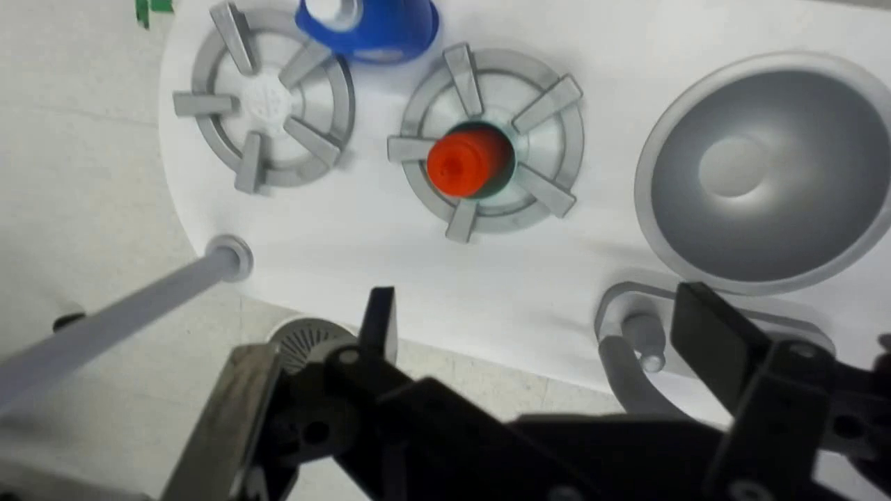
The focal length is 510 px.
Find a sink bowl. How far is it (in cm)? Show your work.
Location: (762, 179)
Opposite edges: (762, 56), (762, 293)
Span in pixels = 293 - 56 = 237 px
True span ≈ 16.5 cm
Distance = focal length * true span / span in pixels = 510 * 16.5 / 237 = 35.5 cm
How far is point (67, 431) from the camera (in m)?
1.498
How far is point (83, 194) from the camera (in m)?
1.192
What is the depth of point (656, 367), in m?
0.342
